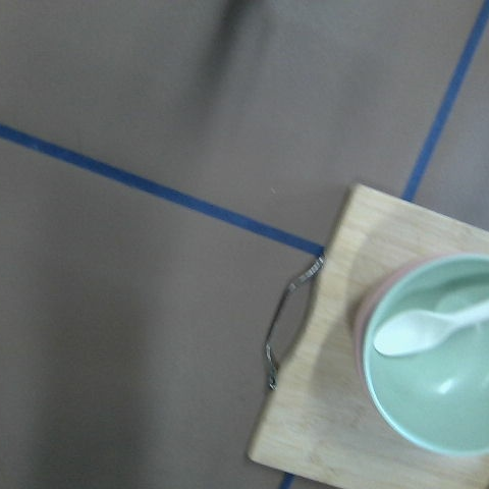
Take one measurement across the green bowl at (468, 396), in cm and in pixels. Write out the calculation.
Physical size ≈ 14.6 cm
Edge pixels: (458, 255), (458, 454)
Size in pixels = 454 - 255 = 199 px
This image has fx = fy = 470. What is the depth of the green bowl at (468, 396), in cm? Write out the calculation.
Depth = focal length * physical size / size in pixels = 470 * 14.6 / 199 = 34.5 cm
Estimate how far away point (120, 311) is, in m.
0.375
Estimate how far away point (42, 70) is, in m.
0.359
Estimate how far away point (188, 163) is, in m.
0.371
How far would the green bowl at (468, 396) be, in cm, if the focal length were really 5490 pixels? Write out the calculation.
Depth = focal length * physical size / size in pixels = 5490 * 14.6 / 199 = 402.8 cm
